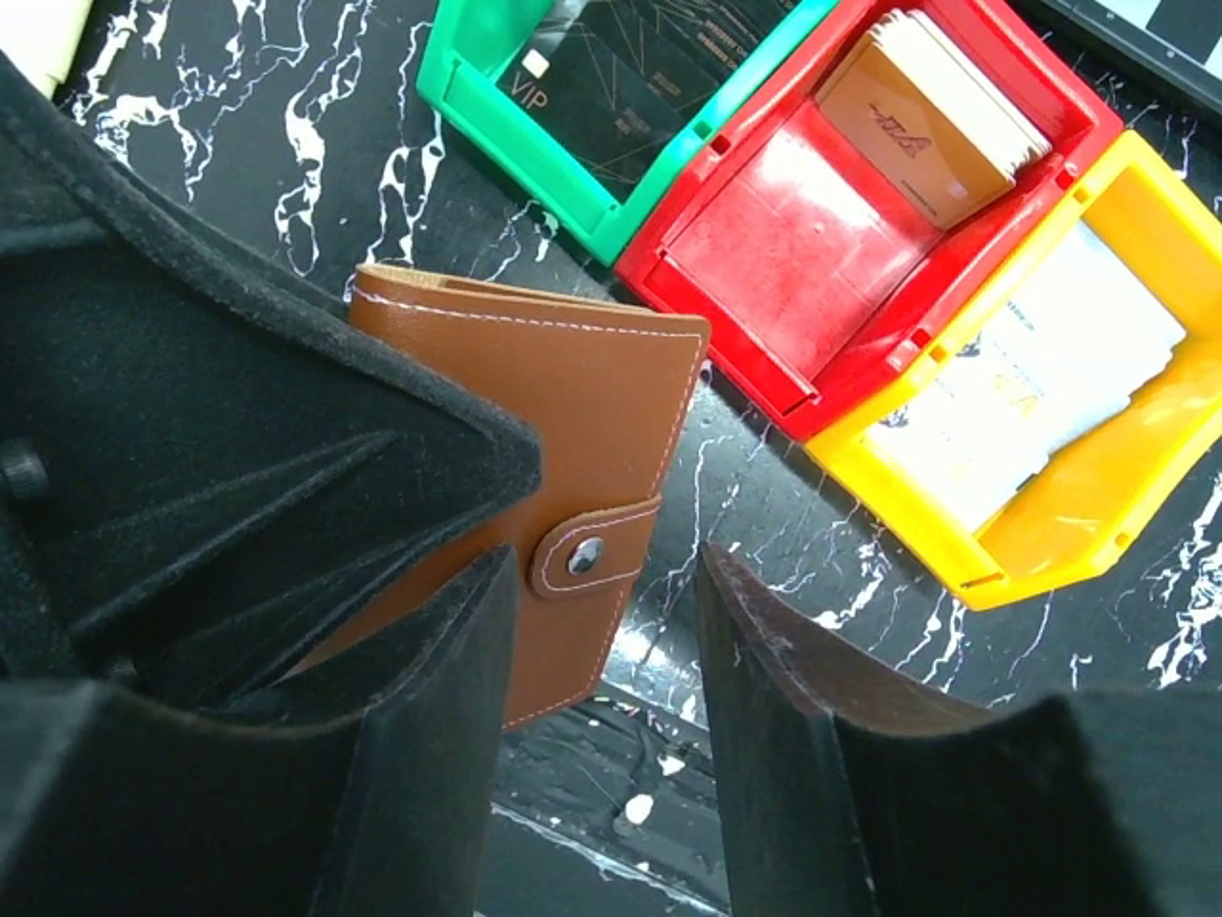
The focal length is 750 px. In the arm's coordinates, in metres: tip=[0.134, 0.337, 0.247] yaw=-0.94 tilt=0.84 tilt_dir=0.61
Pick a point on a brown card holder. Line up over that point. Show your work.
Brown card holder: at (596, 373)
Where the gripper would land: (603, 554)
Gap right in the picture ~ -0.002 m
Gap up in the picture ~ 0.038 m
Picture right, in the arm's axes = (cos(yaw), sin(yaw)) = (cos(-0.94), sin(-0.94)) = (0.590, -0.808)
Picture up, in the arm's axes = (-sin(yaw), cos(yaw)) = (0.808, 0.590)
Move = gap right * picture right + gap up * picture up = -0.002 * (0.590, -0.808) + 0.038 * (0.808, 0.590) = (0.030, 0.024) m
Target = tip + move = (0.134, 0.337) + (0.030, 0.024) = (0.164, 0.361) m
Distance to move = sqrt(0.030**2 + 0.024**2) = 0.038 m
Lined up to begin with (within 0.02 m)? 0.038 >= 0.02, so no
